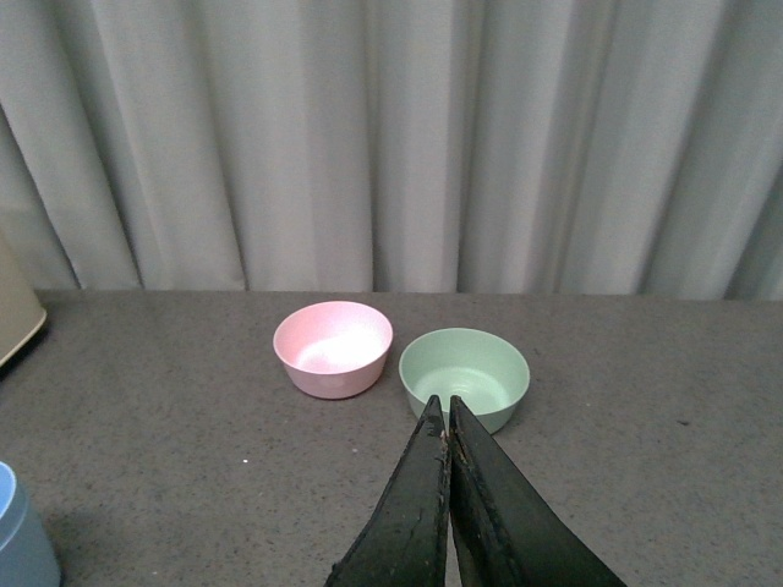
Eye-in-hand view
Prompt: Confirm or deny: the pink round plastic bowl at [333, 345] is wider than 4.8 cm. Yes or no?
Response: yes

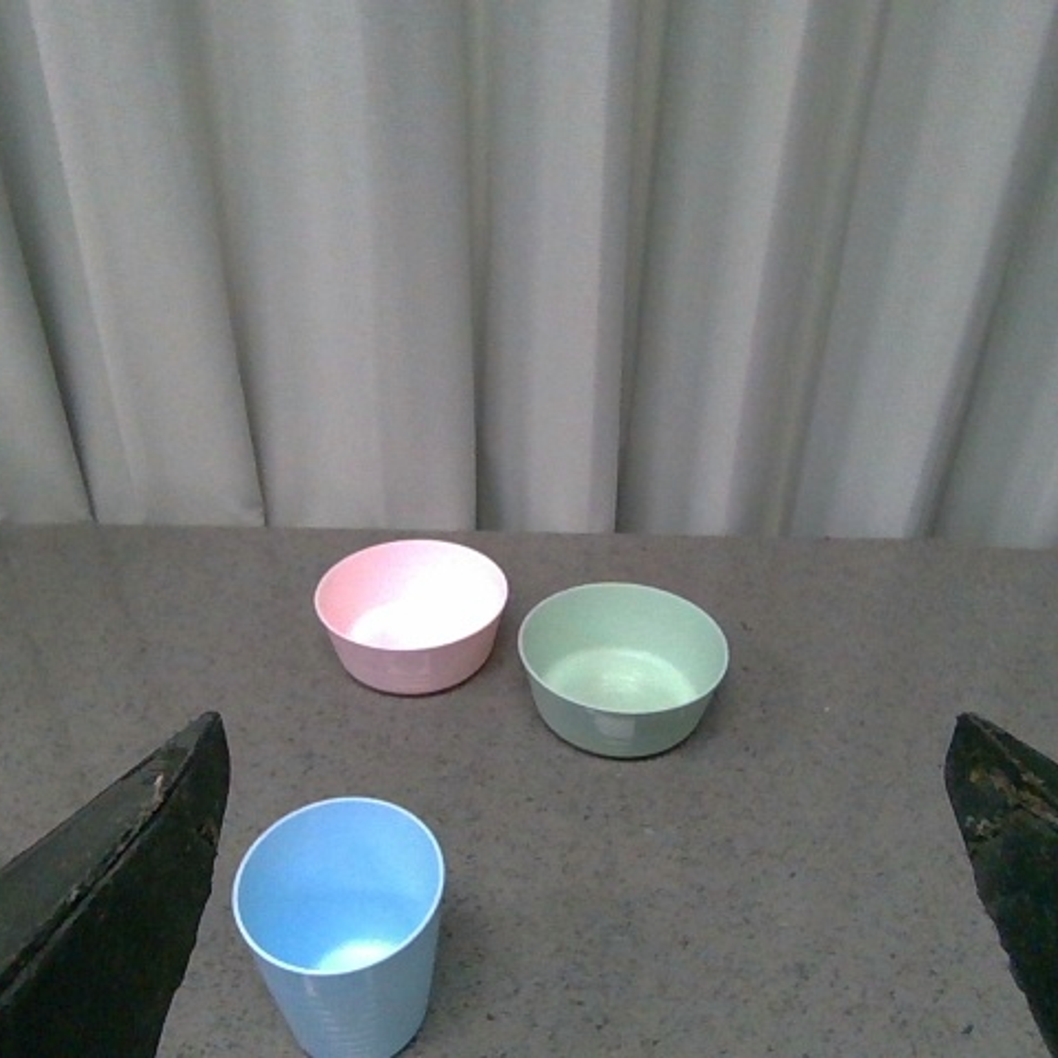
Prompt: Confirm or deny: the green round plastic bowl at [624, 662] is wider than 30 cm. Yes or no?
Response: no

